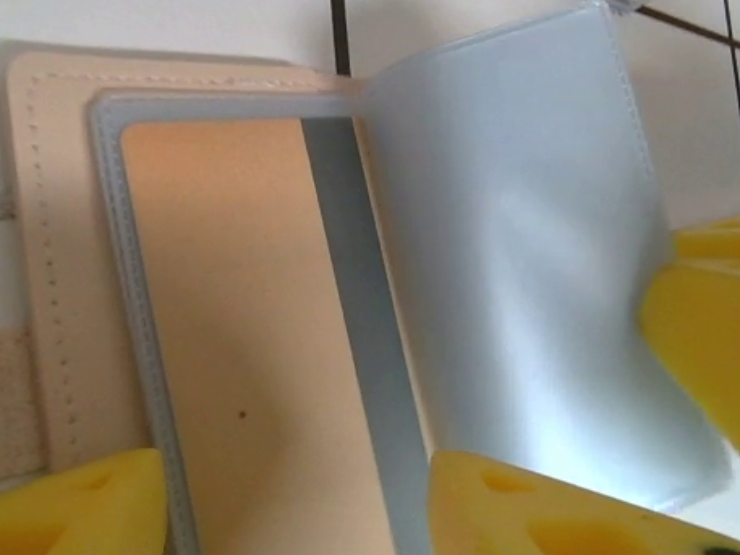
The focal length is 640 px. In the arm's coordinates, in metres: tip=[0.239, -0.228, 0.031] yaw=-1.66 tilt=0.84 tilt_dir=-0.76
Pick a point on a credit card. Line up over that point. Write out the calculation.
Credit card: pixel (243, 389)
Going straight down, the gripper lands at: (240, 463)
Gap right in the picture ≈ 0.001 m
Gap up in the picture ≈ 0.012 m
Picture right, in the arm's axes = (cos(yaw), sin(yaw)) = (cos(-1.66), sin(-1.66)) = (-0.089, -0.996)
Picture up, in the arm's axes = (-sin(yaw), cos(yaw)) = (0.996, -0.089)
Move = gap right · picture right + gap up · picture up = 0.001 · (-0.089, -0.996) + 0.012 · (0.996, -0.089) = (0.012, -0.002) m
New position = tip + move = (0.239, -0.228) + (0.012, -0.002) = (0.251, -0.230) m
Length of the move = √(0.012² + (-0.002)²) = 0.012 m
Lined up before moving (within 0.02 m)? 0.012 < 0.02, so yes
